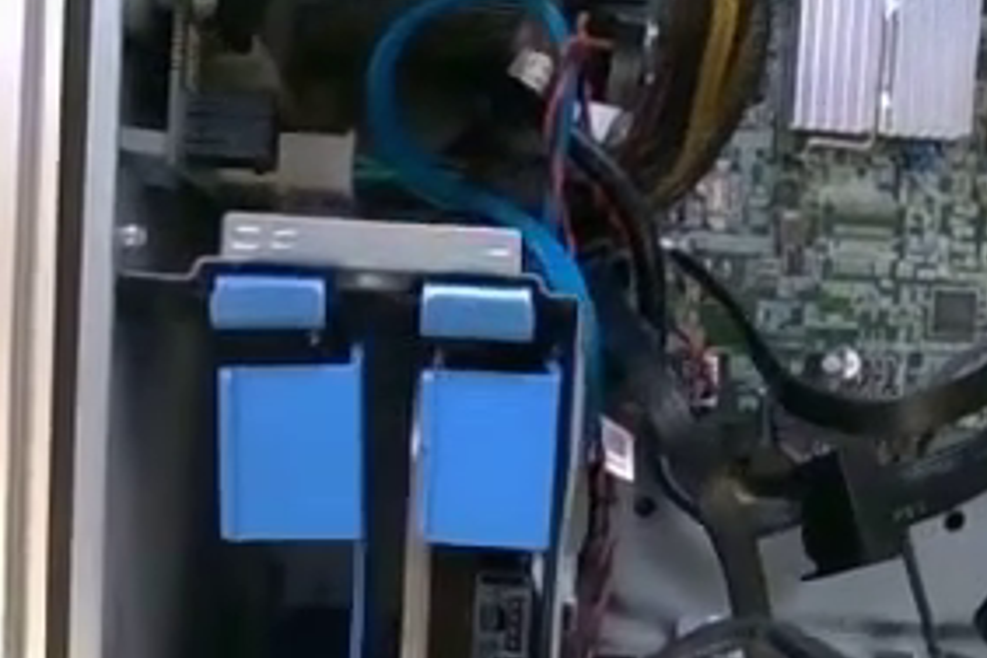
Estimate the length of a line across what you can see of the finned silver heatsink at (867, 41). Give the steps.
Actual size: about 4.2 cm
Endpoints: (798, 38), (976, 46)
Apparent size = sqrt((976 - 798)^2 + (46 - 38)^2) = 178 px
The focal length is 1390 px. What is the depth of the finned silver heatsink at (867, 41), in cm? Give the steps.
Distance = focal length * actual size / apparent size = 1390 * 4.2 / 178 = 32.8 cm
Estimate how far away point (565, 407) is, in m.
0.209
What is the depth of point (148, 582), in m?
0.240
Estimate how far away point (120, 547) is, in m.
0.216
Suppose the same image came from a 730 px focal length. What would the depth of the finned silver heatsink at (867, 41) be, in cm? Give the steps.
Distance = focal length * actual size / apparent size = 730 * 4.2 / 178 = 17.2 cm
